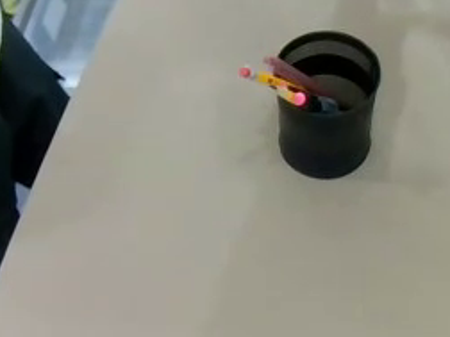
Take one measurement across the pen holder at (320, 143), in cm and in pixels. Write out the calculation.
Actual size ≈ 12.2 cm
Opposite edges: (329, 32), (329, 177)
Size in pixels = 177 − 32 = 145 px
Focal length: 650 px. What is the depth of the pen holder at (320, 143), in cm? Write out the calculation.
Depth = focal length × actual size ÷ size in pixels = 650 × 12.2 ÷ 145 = 54.7 cm
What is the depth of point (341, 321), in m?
0.505
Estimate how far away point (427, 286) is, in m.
0.511
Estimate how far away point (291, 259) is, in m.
0.529
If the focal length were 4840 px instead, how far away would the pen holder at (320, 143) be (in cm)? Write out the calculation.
Depth = focal length × actual size ÷ size in pixels = 4840 × 12.2 ÷ 145 = 407.2 cm
